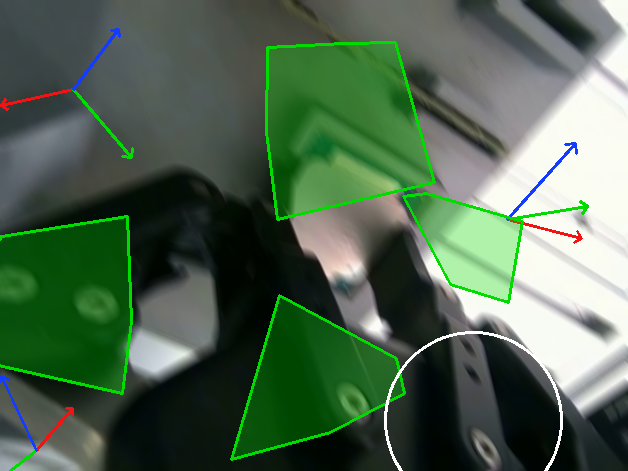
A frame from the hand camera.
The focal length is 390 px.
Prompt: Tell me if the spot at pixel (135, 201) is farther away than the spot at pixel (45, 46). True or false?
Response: false

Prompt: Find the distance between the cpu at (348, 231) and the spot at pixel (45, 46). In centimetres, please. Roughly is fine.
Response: 12 centimetres

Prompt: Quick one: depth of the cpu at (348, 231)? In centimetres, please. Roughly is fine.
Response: 14 centimetres

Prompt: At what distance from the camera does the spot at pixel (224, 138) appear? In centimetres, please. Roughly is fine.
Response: 15 centimetres

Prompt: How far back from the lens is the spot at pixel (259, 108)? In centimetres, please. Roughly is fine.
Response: 14 centimetres

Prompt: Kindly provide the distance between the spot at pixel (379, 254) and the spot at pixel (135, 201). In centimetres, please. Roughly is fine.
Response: 9 centimetres

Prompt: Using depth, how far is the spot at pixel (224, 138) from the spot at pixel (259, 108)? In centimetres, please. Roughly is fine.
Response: 2 centimetres

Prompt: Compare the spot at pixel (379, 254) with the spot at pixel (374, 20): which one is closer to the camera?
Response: the spot at pixel (374, 20)

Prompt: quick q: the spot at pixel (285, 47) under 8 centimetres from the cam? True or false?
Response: false

